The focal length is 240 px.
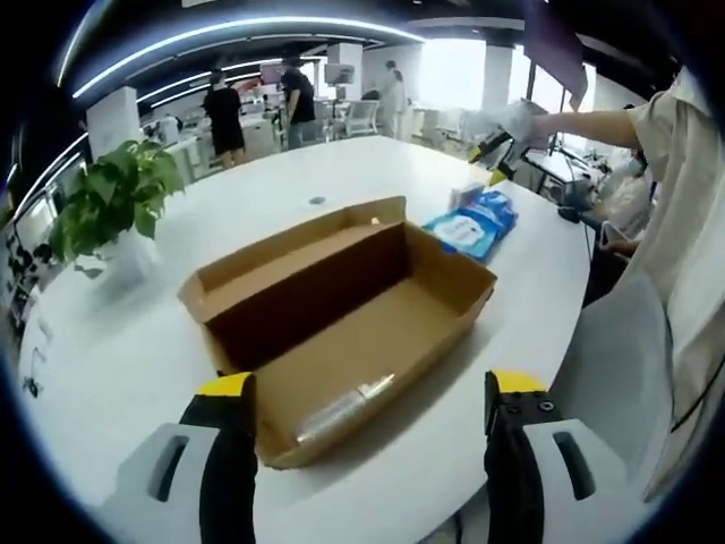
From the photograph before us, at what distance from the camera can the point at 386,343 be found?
28.4 cm

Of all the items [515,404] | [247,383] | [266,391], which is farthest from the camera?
[266,391]

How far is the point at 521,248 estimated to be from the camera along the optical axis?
0.445 meters

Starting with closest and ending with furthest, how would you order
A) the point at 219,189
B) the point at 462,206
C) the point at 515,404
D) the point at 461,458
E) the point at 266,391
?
the point at 515,404
the point at 461,458
the point at 266,391
the point at 462,206
the point at 219,189

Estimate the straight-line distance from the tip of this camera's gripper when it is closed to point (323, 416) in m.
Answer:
0.116

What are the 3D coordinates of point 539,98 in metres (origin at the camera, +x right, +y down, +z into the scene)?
(2.968, -3.032, 2.570)

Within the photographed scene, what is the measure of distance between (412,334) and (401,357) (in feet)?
0.120

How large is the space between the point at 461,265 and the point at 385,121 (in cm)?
377.9

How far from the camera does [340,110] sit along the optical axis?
3.072 m

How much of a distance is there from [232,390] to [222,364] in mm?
116

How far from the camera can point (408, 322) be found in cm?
30.8

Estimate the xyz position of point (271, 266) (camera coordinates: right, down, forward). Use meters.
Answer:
(-0.151, -0.005, 0.340)

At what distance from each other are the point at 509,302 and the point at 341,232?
31.5 cm

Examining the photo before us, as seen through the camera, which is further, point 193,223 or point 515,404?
point 193,223

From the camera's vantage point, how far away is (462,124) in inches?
149.37

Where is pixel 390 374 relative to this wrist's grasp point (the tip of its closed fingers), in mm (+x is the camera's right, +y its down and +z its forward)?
(24, 68, 129)

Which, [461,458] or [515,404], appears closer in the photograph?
[515,404]

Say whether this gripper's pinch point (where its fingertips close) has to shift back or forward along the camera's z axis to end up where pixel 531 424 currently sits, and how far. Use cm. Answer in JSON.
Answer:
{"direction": "back", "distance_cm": 6.6}

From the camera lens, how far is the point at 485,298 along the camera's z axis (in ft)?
0.830

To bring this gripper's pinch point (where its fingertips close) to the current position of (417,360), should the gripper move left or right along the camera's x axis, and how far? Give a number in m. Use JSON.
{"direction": "right", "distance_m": 0.039}

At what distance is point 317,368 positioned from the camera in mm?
256

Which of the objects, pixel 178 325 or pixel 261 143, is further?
pixel 261 143

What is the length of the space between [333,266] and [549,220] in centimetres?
66.1

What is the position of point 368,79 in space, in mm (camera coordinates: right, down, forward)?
(-62, -4708, 4552)

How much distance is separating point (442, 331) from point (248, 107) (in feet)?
19.256

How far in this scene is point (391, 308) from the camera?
325 millimetres

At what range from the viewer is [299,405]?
0.725ft
